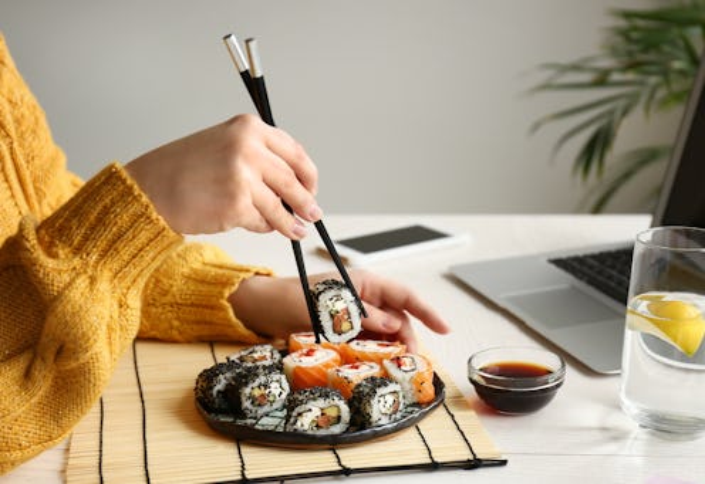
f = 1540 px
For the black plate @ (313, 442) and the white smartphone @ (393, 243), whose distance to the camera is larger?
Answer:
The white smartphone.
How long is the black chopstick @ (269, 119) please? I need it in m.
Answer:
Around 0.208 meters.
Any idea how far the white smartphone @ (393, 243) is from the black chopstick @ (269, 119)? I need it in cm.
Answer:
Around 43.5 centimeters.
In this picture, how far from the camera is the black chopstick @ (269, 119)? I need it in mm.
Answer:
Around 1028 millimeters.
